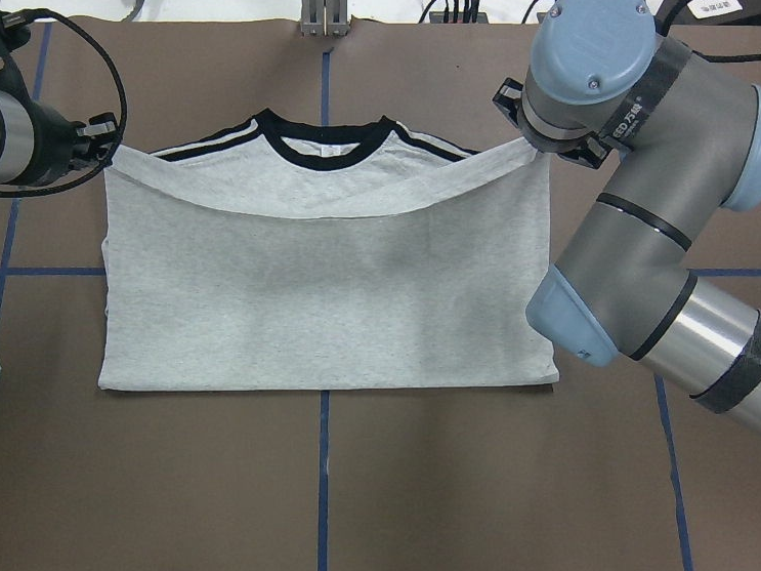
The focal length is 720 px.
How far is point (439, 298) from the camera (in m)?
0.876
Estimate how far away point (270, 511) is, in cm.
79.4
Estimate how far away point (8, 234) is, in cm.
91.2
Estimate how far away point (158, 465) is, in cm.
81.3
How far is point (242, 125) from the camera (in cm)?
97.6
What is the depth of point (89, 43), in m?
1.012
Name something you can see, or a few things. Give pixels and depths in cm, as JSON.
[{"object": "aluminium frame post", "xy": [324, 12], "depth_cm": 98.9}]
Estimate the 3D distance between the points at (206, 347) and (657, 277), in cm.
52.2
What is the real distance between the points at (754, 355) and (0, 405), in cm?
75.9
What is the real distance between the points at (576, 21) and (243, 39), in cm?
67.4
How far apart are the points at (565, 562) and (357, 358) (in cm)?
32.6
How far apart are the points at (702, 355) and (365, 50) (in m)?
0.720
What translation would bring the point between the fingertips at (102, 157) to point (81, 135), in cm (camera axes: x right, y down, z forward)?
1.8, 1.2, -11.4
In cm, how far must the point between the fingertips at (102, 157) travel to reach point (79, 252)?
16.8
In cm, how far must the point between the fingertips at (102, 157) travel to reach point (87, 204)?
17.5
